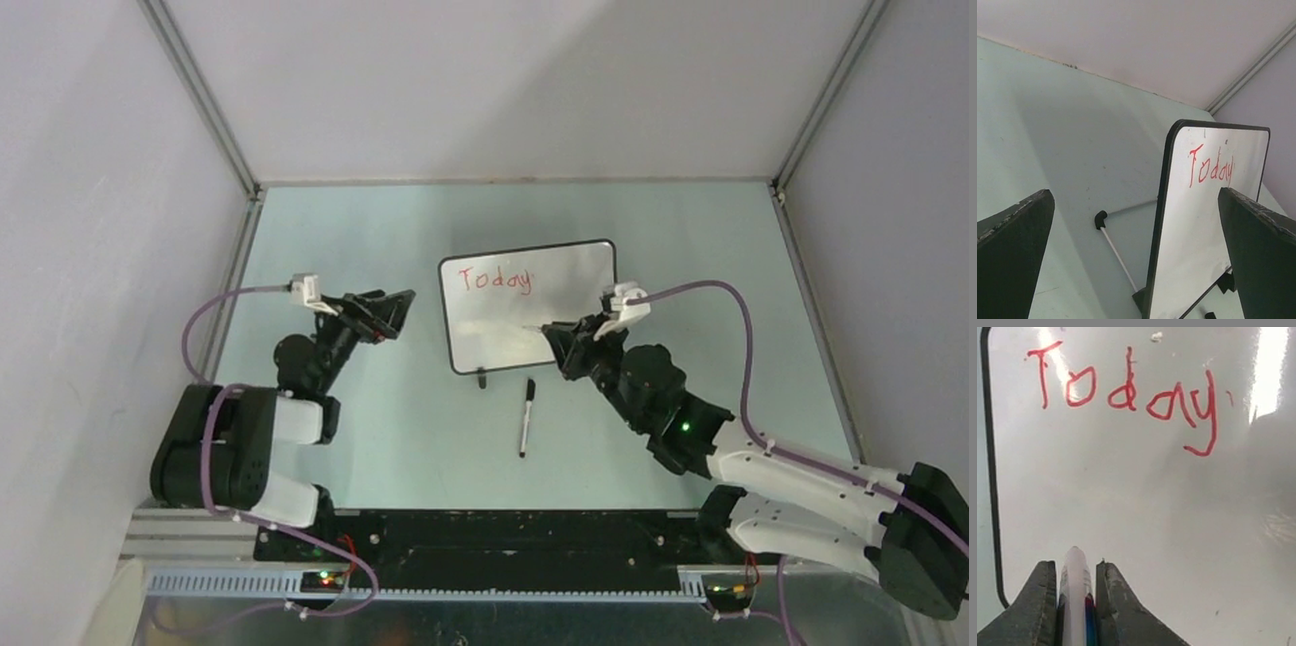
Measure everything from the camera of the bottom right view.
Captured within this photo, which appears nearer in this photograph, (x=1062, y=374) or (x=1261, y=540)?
(x=1261, y=540)

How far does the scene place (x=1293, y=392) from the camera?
0.856 ft

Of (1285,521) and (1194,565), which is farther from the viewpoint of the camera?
(1194,565)

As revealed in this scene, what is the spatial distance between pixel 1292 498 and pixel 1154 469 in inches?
2.92

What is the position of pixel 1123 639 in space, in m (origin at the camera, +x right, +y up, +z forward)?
(-0.002, -0.026, 0.089)

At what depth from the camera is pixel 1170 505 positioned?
29.8cm

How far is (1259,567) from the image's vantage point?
0.939 feet

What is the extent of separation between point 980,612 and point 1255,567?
0.225 m

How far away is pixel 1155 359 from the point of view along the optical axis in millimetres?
282

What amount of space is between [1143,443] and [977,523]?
22.3 cm

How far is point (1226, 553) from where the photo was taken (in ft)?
0.956

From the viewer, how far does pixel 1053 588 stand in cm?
11.7

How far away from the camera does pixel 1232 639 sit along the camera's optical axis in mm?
303

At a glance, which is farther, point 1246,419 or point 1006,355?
point 1006,355

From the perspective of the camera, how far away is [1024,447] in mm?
325

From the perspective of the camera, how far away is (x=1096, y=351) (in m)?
0.293

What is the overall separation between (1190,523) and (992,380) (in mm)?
152

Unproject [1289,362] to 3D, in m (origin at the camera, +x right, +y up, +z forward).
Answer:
(0.072, 0.059, 0.258)

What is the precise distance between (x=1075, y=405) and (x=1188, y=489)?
0.082m

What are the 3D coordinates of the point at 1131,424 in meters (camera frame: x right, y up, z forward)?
(-0.004, 0.035, 0.295)

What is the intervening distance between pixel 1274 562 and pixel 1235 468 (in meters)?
0.055
